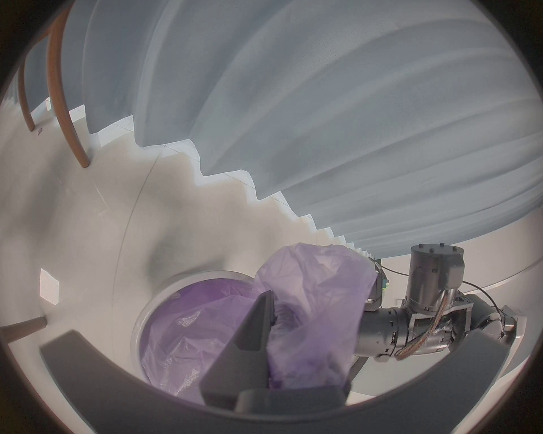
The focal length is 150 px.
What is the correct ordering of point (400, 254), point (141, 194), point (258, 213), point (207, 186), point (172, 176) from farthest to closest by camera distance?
point (400, 254) → point (258, 213) → point (207, 186) → point (172, 176) → point (141, 194)

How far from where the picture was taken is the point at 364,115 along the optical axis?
0.752 ft

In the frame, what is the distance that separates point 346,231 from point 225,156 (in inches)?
29.98

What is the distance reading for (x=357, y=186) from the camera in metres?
0.428

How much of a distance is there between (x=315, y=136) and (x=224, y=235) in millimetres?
380

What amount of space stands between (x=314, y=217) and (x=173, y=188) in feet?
1.966

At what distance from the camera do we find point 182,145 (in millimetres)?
403

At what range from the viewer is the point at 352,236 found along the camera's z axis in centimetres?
89.0

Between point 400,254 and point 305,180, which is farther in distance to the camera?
point 400,254

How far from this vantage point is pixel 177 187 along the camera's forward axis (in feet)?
1.238

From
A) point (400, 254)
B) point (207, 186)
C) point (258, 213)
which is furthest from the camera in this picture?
point (400, 254)

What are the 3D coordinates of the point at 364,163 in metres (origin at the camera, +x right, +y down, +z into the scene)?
(0.266, -0.158, 0.364)

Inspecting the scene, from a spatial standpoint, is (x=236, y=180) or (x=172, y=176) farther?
(x=236, y=180)

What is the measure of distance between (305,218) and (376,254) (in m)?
1.221

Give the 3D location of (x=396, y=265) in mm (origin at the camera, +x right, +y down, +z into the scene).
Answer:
(1537, 585, 1411)

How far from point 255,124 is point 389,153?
35.6cm

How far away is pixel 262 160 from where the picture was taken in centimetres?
40.9

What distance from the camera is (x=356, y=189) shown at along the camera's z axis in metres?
0.438

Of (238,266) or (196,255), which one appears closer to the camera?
(196,255)

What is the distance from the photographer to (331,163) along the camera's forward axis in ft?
1.039

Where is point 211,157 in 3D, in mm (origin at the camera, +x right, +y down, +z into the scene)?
(-152, -154, 341)

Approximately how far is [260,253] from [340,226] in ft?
1.723

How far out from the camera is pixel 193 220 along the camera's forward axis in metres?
0.391
